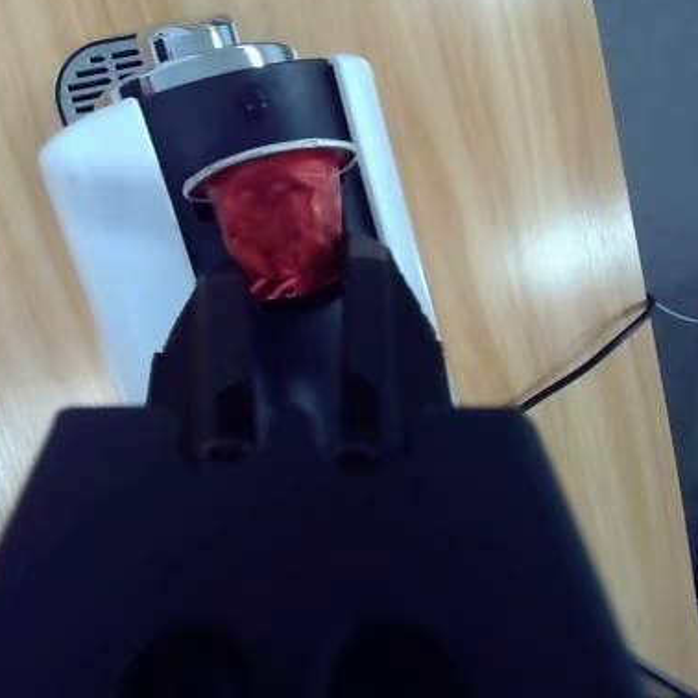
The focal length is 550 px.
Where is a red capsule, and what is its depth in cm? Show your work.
Position in the image: (279, 220)
Endpoints: (274, 155), (306, 294)
Size in the image = √((306 - 274)² + (294 - 155)²) = 143 px
True size ≈ 2.9 cm
Distance = focal length · true size / size in the image = 550 · 2.9 / 143 = 11.2 cm
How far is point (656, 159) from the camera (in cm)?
142.0
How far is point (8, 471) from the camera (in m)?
0.314
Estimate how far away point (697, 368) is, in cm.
152.7
